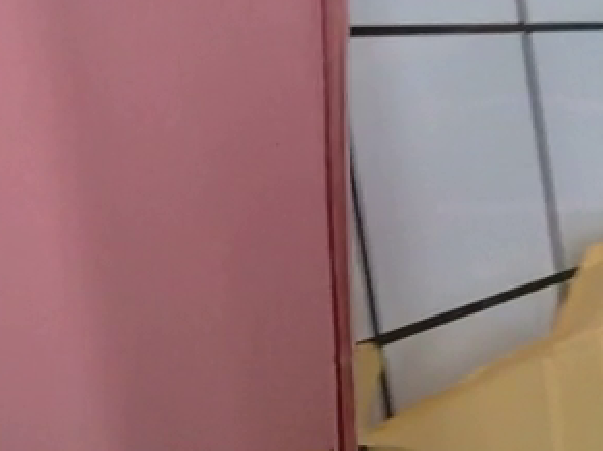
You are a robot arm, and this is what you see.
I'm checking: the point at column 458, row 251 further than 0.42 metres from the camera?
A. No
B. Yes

A. No

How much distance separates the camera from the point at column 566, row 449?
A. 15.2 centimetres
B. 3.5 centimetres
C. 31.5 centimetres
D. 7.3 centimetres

C. 31.5 centimetres

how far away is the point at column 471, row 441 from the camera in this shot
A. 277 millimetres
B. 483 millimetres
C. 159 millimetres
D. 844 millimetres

A. 277 millimetres

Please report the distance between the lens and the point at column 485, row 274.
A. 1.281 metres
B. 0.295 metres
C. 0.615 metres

B. 0.295 metres

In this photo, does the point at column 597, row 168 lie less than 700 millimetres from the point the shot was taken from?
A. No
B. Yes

B. Yes

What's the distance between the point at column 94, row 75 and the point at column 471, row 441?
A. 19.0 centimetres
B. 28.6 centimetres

A. 19.0 centimetres

